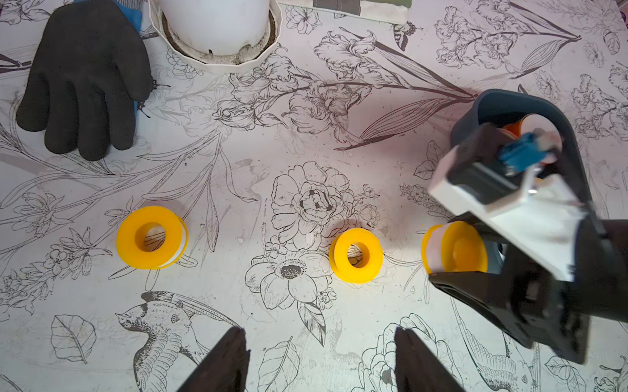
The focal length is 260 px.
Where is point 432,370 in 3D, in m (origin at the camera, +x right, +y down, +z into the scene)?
(0.032, 0.045, 0.070)

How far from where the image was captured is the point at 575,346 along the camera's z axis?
150 millimetres

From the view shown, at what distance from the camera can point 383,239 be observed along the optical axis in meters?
0.329

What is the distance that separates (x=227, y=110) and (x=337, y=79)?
160 millimetres

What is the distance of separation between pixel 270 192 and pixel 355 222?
11.2cm

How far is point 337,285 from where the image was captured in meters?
0.306

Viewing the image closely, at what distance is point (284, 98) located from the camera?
1.170ft

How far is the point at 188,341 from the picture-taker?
0.268 meters

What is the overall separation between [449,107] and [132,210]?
44.9 cm

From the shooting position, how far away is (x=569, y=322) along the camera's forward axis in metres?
0.148

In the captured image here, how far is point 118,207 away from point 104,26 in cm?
19.9

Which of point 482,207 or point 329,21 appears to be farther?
point 329,21

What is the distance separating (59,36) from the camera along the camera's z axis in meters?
0.294

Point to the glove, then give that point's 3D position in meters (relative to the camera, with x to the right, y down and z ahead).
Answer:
(84, 76), at (-0.247, -0.121, 0.290)

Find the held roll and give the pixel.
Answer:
[456,248]

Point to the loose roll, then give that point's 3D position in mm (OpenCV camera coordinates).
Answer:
(355, 254), at (51, 67, 318)

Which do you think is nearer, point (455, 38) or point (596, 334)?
point (596, 334)

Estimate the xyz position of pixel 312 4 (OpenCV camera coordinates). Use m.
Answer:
(-0.001, -0.276, 0.401)

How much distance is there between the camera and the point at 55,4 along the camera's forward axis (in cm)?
33.6

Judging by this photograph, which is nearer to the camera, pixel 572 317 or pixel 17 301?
pixel 572 317
